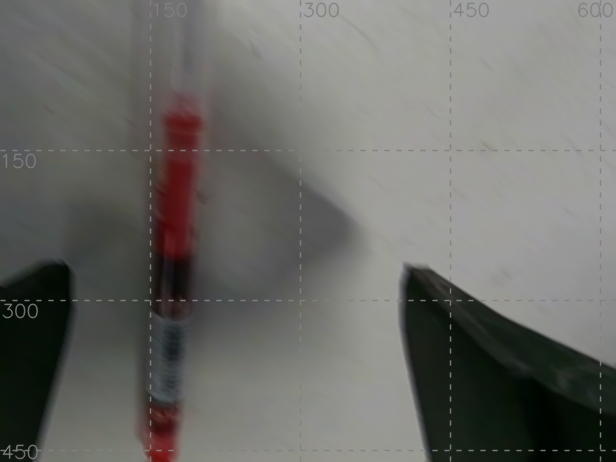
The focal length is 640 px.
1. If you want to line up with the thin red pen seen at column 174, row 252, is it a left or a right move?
left
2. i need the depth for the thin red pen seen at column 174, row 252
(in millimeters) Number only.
148
